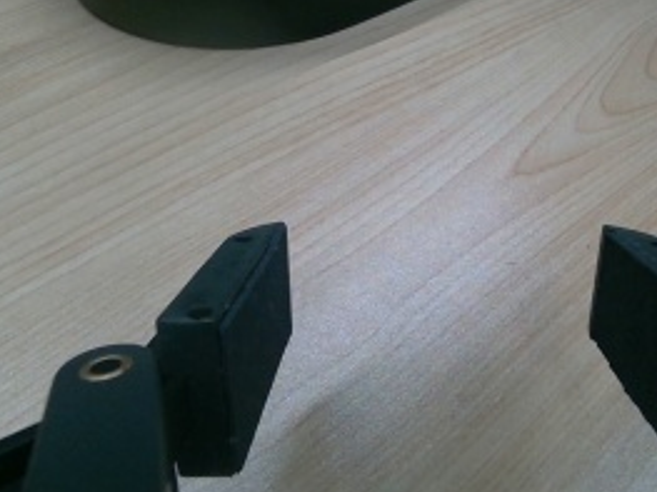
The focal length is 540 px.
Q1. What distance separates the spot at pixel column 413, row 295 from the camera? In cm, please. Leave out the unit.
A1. 13

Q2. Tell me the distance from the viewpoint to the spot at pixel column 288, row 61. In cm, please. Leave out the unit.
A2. 20

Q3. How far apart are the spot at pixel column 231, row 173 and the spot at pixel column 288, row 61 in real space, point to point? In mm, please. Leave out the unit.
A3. 57

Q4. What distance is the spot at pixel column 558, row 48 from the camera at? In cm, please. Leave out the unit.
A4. 19

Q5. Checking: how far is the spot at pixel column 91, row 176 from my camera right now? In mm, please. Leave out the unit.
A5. 165

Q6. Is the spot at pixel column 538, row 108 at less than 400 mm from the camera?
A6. Yes

